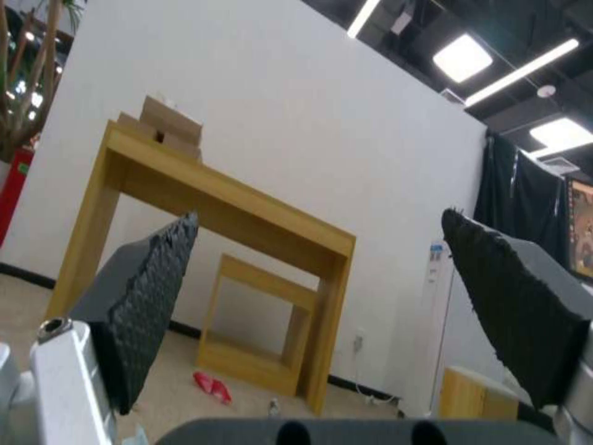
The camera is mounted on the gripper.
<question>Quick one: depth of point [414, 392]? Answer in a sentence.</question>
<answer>Judging by eye, point [414, 392] is 2.03 m from the camera.</answer>
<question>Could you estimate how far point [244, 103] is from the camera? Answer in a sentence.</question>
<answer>Judging by eye, point [244, 103] is 2.23 m from the camera.</answer>
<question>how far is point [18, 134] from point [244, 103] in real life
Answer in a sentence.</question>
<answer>Taking depth into account, point [244, 103] and point [18, 134] are 1.59 m apart.</answer>
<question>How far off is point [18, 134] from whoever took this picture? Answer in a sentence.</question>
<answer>The picture puts point [18, 134] at a depth of 2.09 m.</answer>
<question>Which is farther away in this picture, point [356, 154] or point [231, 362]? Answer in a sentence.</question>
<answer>Measured from the camera, the farther of point [356, 154] and point [231, 362] is point [356, 154].</answer>
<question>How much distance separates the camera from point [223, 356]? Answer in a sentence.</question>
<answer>The distance from the camera to point [223, 356] comes out to 1.63 m.</answer>
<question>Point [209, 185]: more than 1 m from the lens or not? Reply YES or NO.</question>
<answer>YES</answer>
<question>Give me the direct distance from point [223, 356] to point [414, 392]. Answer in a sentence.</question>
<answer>The 3D distance between point [223, 356] and point [414, 392] comes to 1.30 m.</answer>
